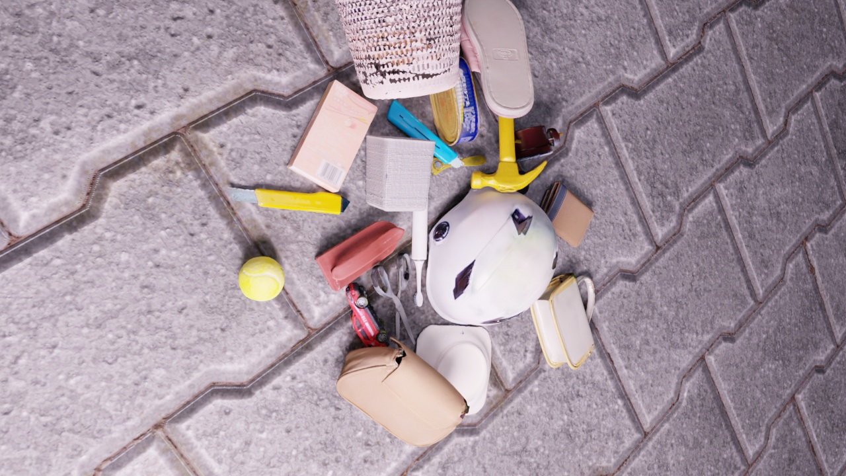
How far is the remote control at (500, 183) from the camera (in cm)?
112.5
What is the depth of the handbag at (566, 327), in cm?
120.1
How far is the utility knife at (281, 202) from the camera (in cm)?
92.9
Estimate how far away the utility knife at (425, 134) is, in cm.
102.8
